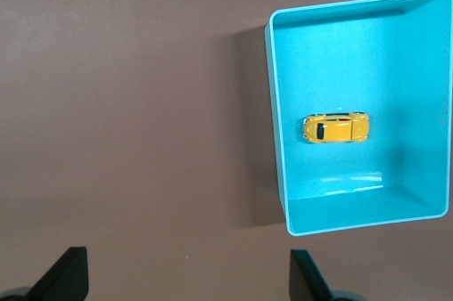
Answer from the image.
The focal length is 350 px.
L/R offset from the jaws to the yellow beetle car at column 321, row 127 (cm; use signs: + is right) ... 18
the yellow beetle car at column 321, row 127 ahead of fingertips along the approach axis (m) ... 0.38
